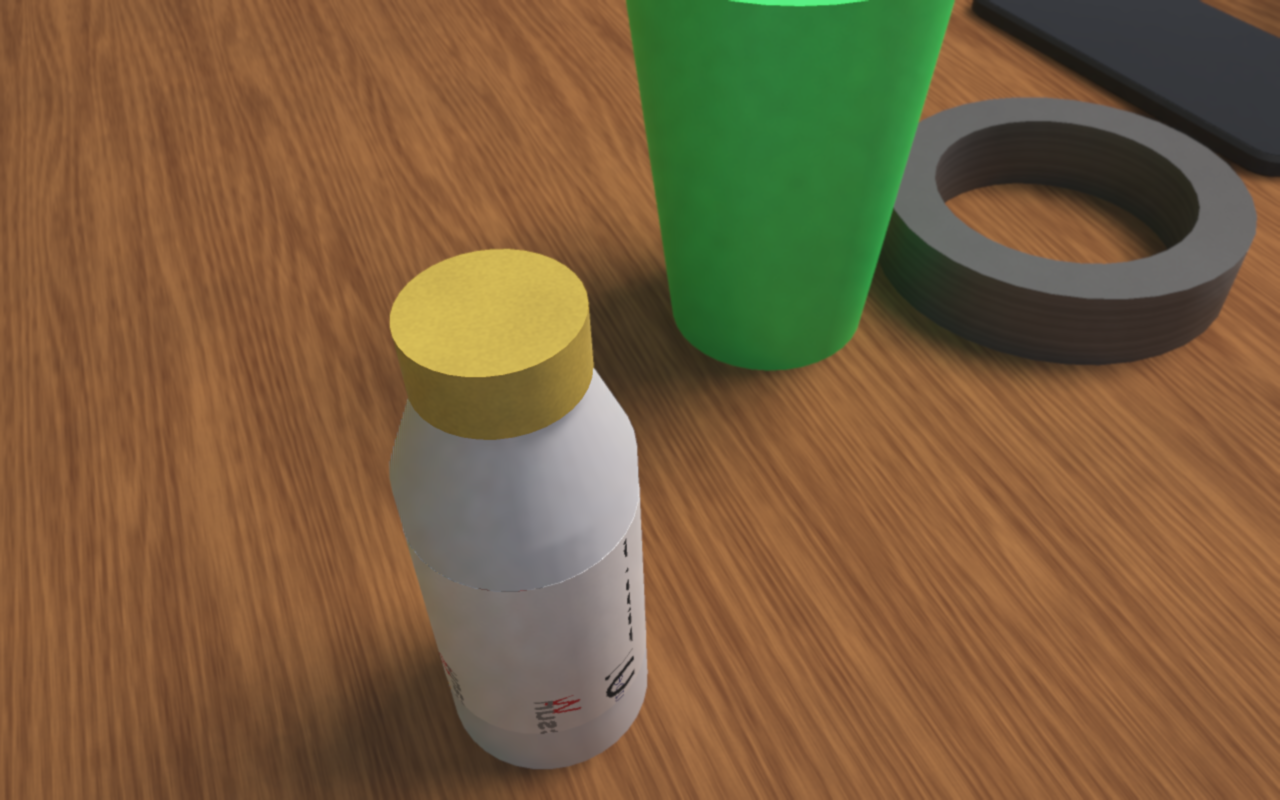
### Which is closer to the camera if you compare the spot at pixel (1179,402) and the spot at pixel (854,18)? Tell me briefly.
Pretty sure it's the spot at pixel (854,18).

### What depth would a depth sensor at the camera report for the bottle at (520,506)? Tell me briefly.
I'd say 16.7 cm.

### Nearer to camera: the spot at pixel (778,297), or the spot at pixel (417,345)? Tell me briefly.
That's the spot at pixel (417,345).

